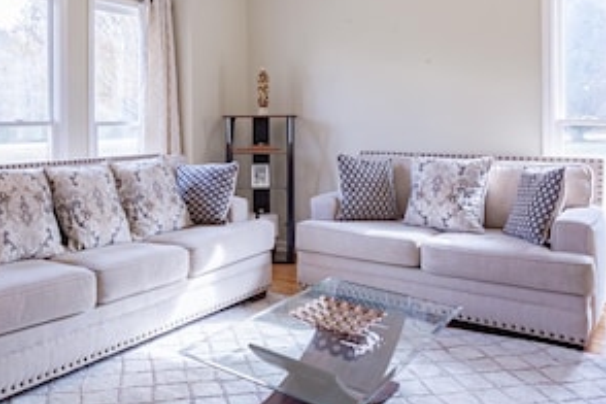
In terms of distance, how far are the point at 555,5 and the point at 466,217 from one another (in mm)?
1574

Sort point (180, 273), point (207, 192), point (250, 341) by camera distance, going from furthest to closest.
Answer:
1. point (207, 192)
2. point (180, 273)
3. point (250, 341)

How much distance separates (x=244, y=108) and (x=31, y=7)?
7.04 ft

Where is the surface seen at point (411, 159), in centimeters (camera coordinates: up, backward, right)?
(33, -443, 75)

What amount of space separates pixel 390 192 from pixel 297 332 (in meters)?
1.86

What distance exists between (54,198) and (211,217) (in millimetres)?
1068

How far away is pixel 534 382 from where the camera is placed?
300 centimetres

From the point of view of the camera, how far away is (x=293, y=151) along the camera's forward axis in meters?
5.01

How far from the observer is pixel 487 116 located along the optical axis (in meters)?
4.36

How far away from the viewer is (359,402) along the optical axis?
2.37m

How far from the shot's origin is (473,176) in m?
3.98

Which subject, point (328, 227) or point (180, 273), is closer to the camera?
point (180, 273)

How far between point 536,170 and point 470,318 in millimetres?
993

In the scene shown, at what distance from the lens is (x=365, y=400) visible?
235cm

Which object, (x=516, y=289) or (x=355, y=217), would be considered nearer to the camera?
(x=516, y=289)

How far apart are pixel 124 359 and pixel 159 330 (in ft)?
0.93

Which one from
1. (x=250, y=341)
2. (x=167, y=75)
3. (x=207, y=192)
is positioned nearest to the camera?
(x=250, y=341)

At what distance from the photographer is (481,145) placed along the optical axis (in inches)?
174

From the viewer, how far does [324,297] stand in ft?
9.52

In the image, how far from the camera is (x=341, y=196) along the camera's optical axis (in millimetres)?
4270

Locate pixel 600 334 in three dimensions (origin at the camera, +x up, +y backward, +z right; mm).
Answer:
(-678, -3615, 1571)

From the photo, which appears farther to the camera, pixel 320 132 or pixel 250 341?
pixel 320 132

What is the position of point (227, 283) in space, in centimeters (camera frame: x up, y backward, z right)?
(-48, -369, -48)
